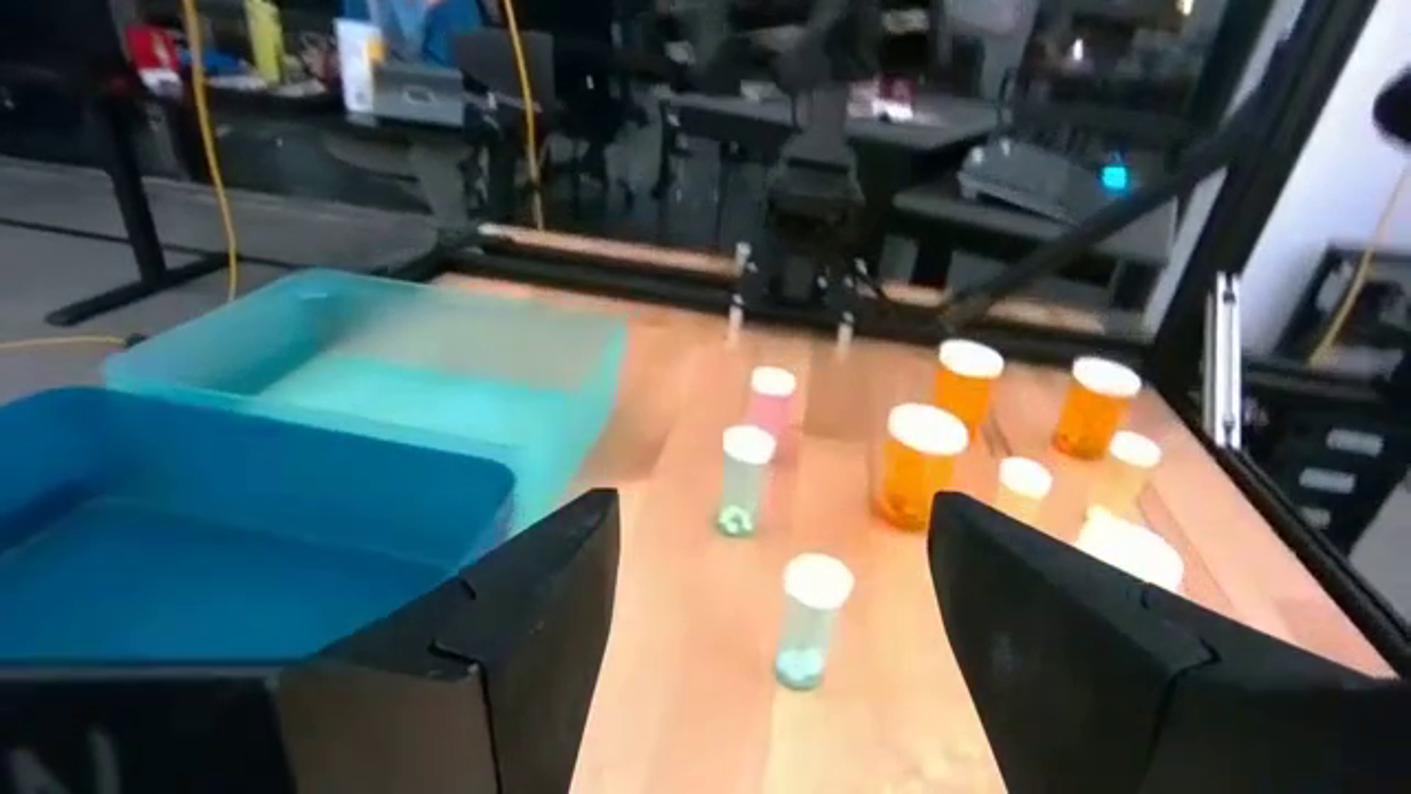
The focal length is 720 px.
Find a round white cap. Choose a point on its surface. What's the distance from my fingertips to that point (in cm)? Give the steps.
Where the fingertips would meet: at (778, 529), depth ≈ 11.0 cm
Round white cap: at (973, 360), depth ≈ 52.4 cm
Forward = object depth − fingertip depth = 52.4 − 11.0 = 41.4 cm
Right of the fingertips ≈ 18.2 cm
Down from the fingertips ≈ -5.1 cm
Total distance = √(forward² + right² + down²) = √(41.4² + 18.2² + (-5.1)²) = 45.5 cm
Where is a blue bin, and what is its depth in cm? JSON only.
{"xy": [217, 532], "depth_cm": 37.7}
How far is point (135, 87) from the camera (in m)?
1.967
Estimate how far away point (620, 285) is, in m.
0.727
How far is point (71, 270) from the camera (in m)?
2.747
